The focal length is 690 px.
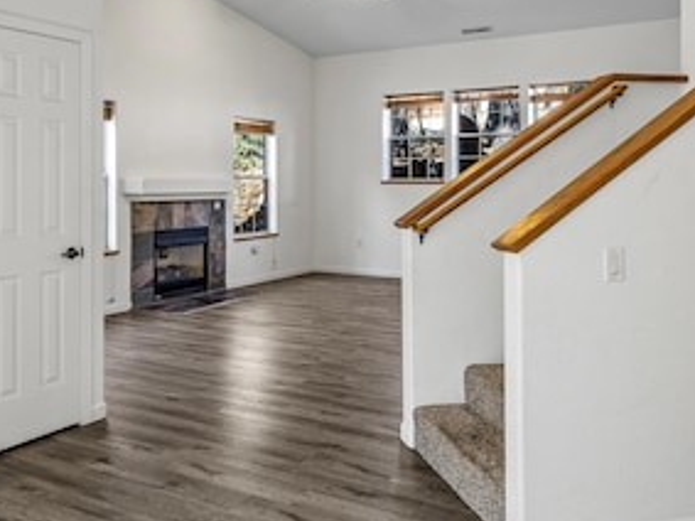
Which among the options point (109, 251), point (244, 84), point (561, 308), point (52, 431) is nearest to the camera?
point (561, 308)

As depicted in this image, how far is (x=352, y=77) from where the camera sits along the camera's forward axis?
893cm

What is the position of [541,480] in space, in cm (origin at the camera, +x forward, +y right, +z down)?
(235, 62, 69)

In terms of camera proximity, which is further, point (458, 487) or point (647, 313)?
point (458, 487)

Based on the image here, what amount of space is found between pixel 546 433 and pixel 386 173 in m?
6.75

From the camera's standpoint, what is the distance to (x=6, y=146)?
10.1 ft

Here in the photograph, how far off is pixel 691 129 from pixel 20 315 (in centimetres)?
292

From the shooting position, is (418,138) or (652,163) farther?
(418,138)

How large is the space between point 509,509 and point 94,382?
221cm

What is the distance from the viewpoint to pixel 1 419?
3.17 meters

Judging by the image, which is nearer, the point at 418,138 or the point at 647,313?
the point at 647,313

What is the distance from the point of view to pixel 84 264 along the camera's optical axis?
350 centimetres

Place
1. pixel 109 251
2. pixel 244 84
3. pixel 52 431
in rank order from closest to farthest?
pixel 52 431 → pixel 109 251 → pixel 244 84

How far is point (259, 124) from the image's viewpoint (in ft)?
27.2

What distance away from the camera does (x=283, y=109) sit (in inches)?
341

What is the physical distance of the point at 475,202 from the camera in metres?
3.22

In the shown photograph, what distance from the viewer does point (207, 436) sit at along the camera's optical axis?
137 inches

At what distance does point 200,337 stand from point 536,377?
373 cm

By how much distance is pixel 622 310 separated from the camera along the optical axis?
2339 mm

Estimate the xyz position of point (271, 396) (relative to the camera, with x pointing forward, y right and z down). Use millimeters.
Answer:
(4077, -447, 763)

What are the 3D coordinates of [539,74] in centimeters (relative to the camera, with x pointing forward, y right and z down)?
(785, 221, -217)

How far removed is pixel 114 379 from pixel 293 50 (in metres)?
5.68

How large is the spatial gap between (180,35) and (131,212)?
1969 millimetres
